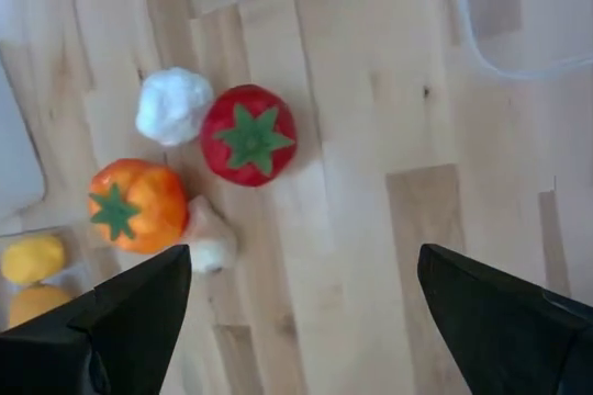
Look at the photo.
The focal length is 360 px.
(1) If a card slides sideways across the lens and the red toy tomato at (248, 130) is still visible after the orange tomato at (138, 210) is hidden, which side did the card come from, right or left?
Solution: left
(2) Which direction, left or right, would the orange tomato at (138, 210) need to go to end up on the other side of the red toy tomato at (248, 130) as seen by the camera?
Solution: right
